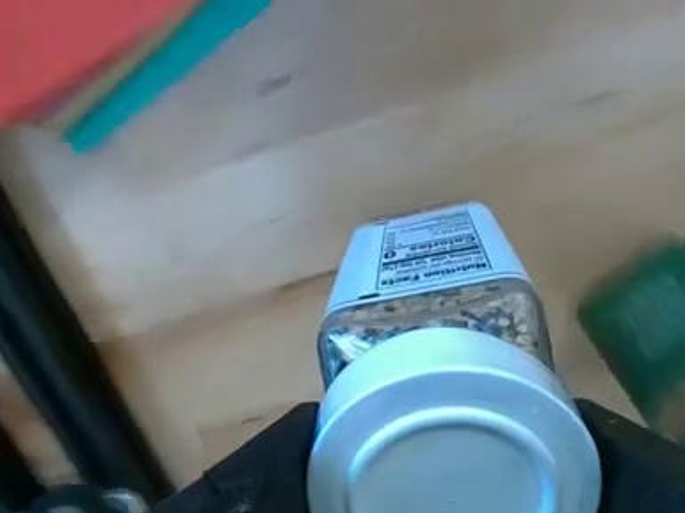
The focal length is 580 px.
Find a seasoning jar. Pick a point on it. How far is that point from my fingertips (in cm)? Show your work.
Where the fingertips would meet: at (441, 426), depth ≈ 11.0 cm
Seasoning jar: at (458, 472), depth ≈ 8.3 cm
Forward = object depth - fingertip depth = 8.3 - 11.0 = -2.7 cm
Right of the fingertips ≈ 0.0 cm
Down from the fingertips ≈ 0.2 cm
Total distance = sqrt(forward^2 + right^2 + down^2) = sqrt((-2.7)^2 + 0.0^2 + 0.2^2) = 2.7 cm
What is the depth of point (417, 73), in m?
0.17
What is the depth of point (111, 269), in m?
0.20
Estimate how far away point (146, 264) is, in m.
0.20
